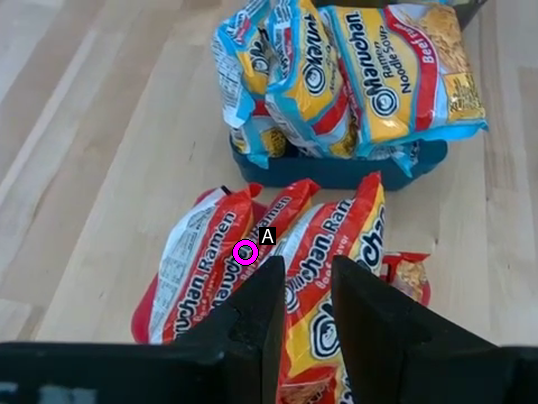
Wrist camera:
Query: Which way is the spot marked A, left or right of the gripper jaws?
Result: Confirmed: left.
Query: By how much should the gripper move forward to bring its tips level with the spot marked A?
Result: 3.9 inches along the approach axis.
